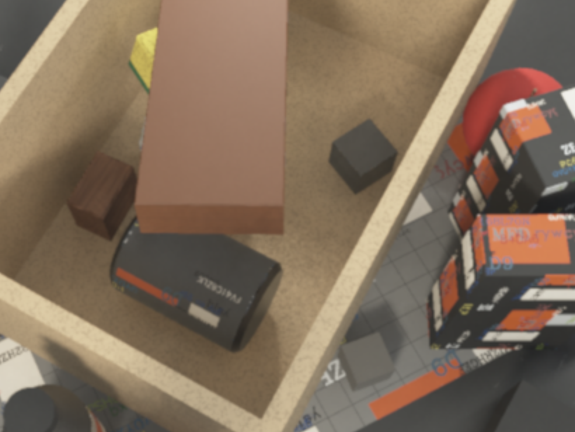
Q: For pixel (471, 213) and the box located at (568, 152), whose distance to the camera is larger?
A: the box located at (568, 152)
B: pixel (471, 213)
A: B: pixel (471, 213)
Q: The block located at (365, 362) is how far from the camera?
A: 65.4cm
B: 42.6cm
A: A: 65.4cm
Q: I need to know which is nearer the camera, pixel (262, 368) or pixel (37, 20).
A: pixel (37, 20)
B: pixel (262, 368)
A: B: pixel (262, 368)
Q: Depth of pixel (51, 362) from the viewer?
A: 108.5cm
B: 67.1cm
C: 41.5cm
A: B: 67.1cm
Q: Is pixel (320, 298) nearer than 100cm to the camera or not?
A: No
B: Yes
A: B: Yes
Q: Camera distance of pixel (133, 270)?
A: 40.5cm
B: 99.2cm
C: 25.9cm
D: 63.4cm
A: D: 63.4cm
